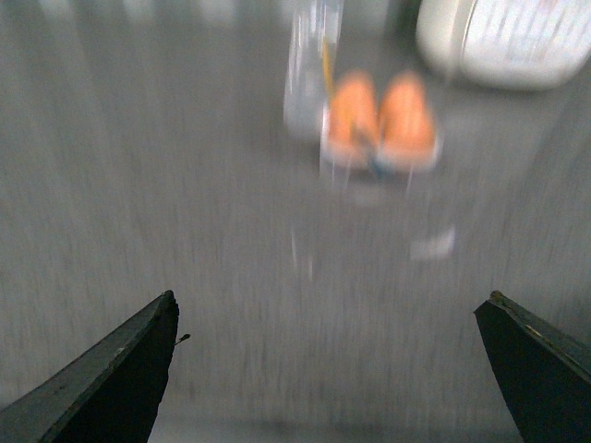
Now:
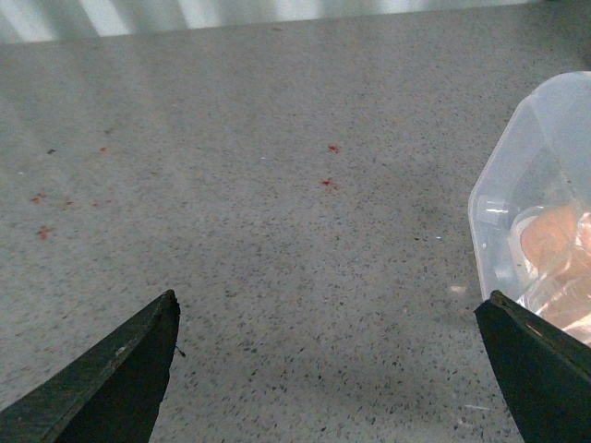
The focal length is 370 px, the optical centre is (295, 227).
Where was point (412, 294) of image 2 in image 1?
[258, 146]
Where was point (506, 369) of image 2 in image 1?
on the gripper
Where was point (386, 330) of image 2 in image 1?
[235, 160]
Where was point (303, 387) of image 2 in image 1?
[168, 183]
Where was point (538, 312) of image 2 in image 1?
[322, 130]
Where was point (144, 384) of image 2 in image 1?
on the gripper
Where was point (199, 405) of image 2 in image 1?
[88, 190]
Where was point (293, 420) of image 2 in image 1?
[157, 197]
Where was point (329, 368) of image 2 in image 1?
[189, 175]
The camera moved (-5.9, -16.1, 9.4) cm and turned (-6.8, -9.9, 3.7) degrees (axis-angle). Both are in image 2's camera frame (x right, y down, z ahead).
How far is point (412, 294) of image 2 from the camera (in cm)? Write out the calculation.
In image 1: (258, 146)
Lens distortion: small
Corrected for the turn = (258, 146) rotated by (6.8, 9.9, -3.7) degrees = (315, 99)
Parallax in y = 99 - 294 = -195 px
Pixels from centre = 99 - 227 = -128 px
Depth = (focal length × move down - pixels from centre × move ahead) / parallax = (370 × (-16.1) - (-128) × 9.4) / (-195) = (-5957 - (-1203.2)) / (-195) = -4753.8 / (-195) = 24.4 cm
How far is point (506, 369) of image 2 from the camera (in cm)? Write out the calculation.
In image 1: it moves with the camera, so can't triangulate
Depth ≈ 8.9 cm
